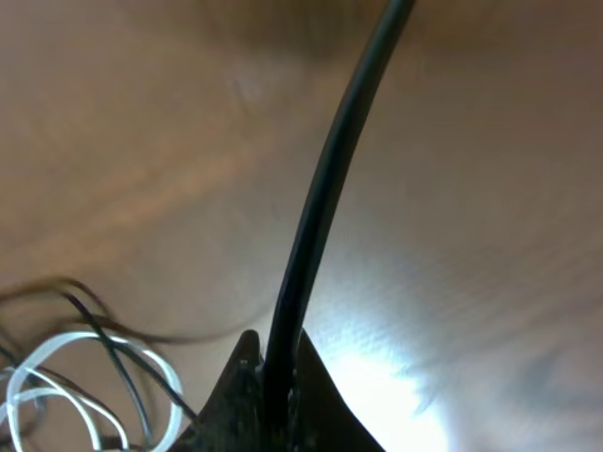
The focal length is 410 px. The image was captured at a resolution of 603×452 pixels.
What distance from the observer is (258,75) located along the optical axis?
0.777 ft

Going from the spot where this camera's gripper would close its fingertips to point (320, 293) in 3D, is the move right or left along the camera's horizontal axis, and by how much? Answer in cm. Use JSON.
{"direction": "right", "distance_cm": 2.0}

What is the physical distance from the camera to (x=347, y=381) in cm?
25.9

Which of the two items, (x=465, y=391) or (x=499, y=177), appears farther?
(x=465, y=391)

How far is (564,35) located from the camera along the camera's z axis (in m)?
0.22

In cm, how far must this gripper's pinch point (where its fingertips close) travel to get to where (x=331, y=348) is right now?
17.0

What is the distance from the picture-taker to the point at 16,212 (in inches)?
10.59

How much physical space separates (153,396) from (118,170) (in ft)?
0.52

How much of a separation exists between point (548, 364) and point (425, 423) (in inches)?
3.08

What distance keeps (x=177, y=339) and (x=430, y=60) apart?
0.23m

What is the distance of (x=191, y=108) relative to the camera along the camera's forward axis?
24.4cm

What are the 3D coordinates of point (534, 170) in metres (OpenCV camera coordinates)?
(0.124, -0.030, 0.229)

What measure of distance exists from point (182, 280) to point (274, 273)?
0.202 feet

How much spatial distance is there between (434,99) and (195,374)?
0.23 m

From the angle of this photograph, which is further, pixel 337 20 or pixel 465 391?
pixel 465 391

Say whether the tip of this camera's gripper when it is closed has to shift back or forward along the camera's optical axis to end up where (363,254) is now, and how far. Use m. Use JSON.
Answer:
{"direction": "forward", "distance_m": 0.151}

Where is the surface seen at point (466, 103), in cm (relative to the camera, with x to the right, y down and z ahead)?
(8.8, -6.6, 22.7)

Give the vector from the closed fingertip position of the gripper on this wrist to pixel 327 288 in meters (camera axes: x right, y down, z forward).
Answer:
(0.024, 0.004, 0.157)

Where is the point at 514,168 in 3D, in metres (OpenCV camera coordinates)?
(0.114, -0.031, 0.230)

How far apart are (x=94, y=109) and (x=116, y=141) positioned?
0.97 inches

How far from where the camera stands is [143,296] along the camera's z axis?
0.27 m

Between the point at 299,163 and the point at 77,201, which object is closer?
the point at 299,163

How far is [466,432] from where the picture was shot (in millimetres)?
255

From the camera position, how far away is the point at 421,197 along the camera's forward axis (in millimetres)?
237

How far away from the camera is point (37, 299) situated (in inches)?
10.93
